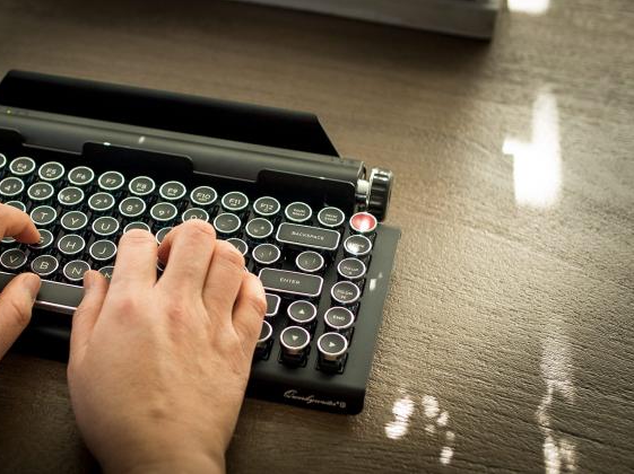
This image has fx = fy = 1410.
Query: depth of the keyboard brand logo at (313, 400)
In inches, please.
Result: 29.5
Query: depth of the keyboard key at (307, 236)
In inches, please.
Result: 31.3
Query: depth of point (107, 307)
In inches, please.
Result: 29.3
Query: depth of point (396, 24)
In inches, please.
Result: 39.6
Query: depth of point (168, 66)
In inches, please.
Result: 38.7
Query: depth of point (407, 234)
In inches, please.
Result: 33.7
